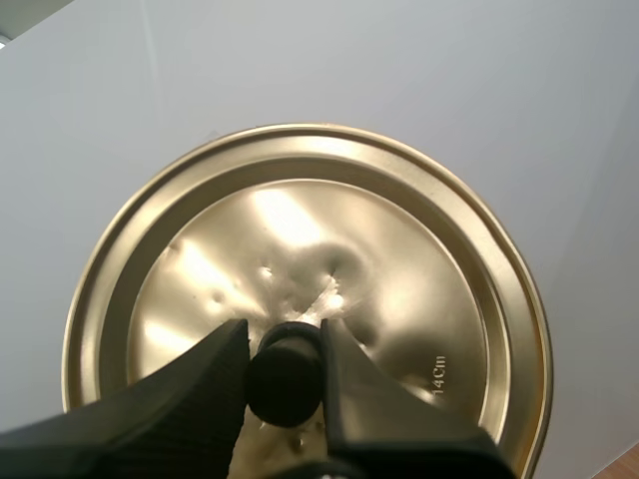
Q1. Quick one: depth of point (607, 252)?
A1. 46.2 centimeters

Q2. At what distance from the camera does point (404, 94) appear?
A2. 38.3 centimeters

Q3. Estimate, in the real 3D scene, the distance from point (294, 48) to point (31, 115).
A3. 29.6 centimeters

